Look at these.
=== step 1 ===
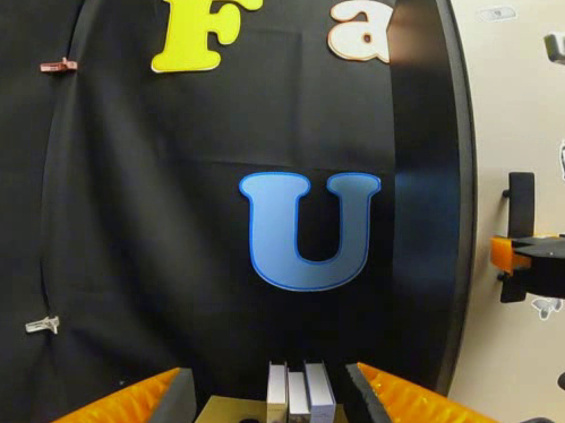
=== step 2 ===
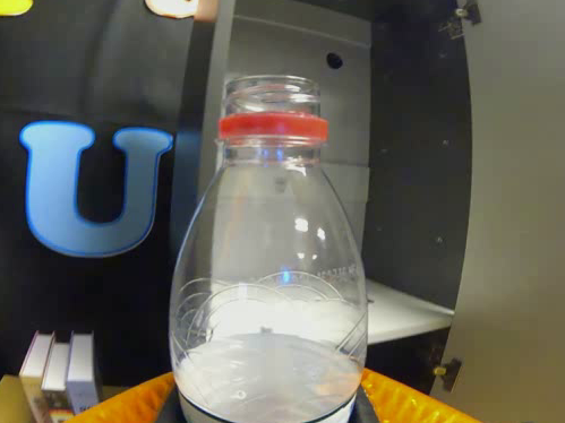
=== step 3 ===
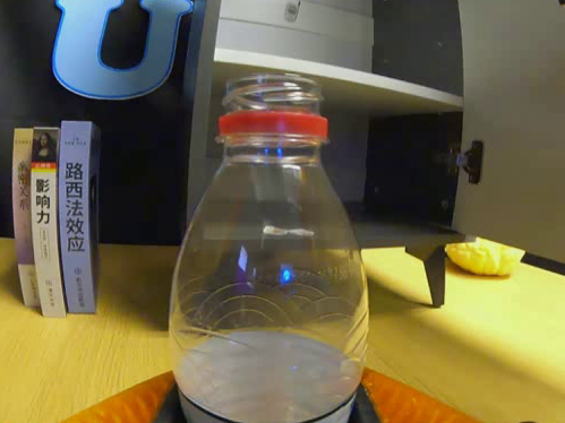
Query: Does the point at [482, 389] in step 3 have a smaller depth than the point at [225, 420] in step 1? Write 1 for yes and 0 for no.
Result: 1
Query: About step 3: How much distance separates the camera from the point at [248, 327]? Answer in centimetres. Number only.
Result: 9.4
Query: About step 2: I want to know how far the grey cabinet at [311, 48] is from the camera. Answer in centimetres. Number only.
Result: 66.1
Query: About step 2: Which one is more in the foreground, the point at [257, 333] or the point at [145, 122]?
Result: point at [257, 333]
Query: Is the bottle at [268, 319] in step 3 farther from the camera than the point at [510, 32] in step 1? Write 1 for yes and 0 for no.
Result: 0
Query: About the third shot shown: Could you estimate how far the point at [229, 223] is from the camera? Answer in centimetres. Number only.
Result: 9.9
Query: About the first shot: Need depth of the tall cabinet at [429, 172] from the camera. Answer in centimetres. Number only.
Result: 46.0
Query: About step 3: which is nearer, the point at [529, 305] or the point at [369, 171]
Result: point at [529, 305]
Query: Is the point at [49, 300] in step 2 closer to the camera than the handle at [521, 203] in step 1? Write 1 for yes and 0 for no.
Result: 0
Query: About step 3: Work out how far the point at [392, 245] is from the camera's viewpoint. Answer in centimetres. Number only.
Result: 43.3
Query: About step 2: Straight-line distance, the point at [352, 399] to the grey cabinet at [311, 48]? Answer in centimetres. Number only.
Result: 71.4
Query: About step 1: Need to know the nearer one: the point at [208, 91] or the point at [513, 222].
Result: point at [513, 222]
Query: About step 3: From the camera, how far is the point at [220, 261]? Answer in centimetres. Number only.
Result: 9.7
